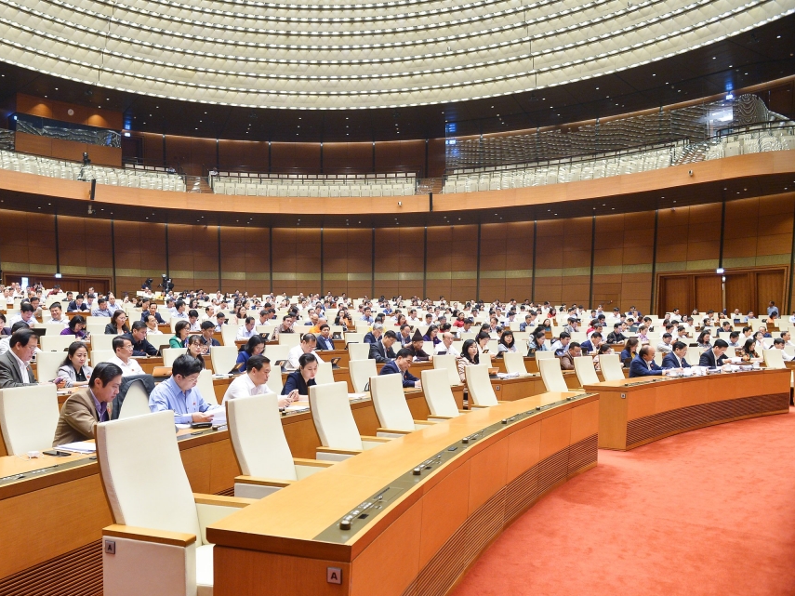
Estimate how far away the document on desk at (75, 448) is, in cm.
303.5
